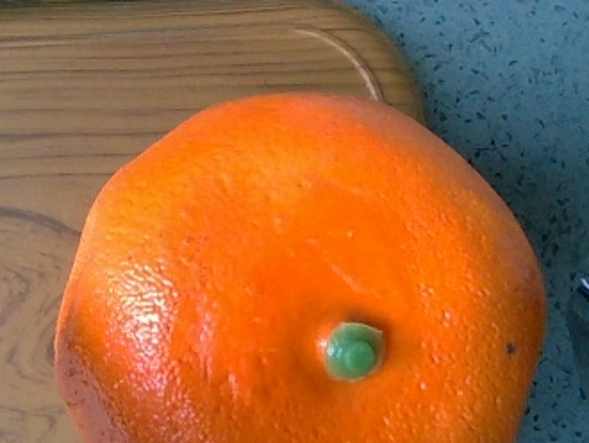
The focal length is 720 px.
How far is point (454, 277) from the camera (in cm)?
9.3
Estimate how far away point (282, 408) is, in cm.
8.7
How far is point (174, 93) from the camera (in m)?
0.16
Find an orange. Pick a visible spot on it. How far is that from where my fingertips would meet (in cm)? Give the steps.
Where the fingertips would meet: at (275, 290), depth: about 10.2 cm
Orange: at (304, 313), depth: about 9.0 cm
Ahead = object depth - fingertip depth = 9.0 - 10.2 = -1.2 cm
Right of the fingertips: about 0.3 cm
Down from the fingertips: about 0.0 cm
Straight-line distance = sqrt(ahead^2 + right^2 + down^2) = sqrt((-1.2)^2 + 0.3^2 + 0.0^2) = 1.2 cm
